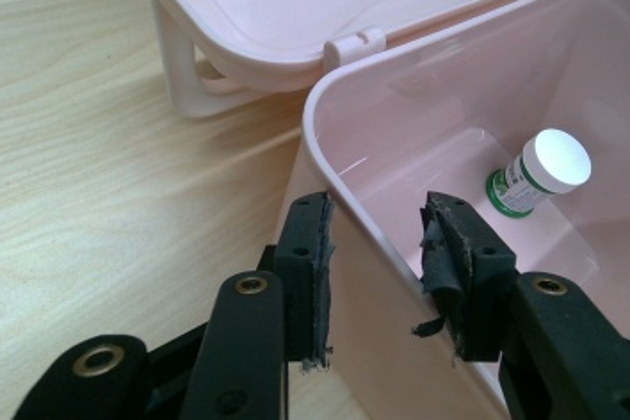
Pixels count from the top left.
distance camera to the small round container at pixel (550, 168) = 0.230 m
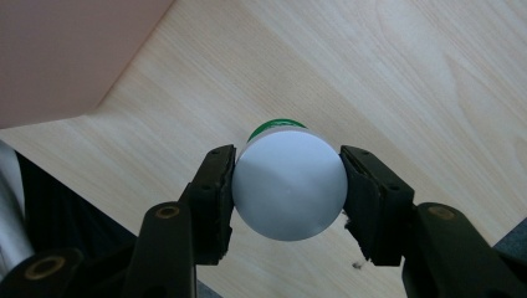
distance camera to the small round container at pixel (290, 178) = 0.076 m
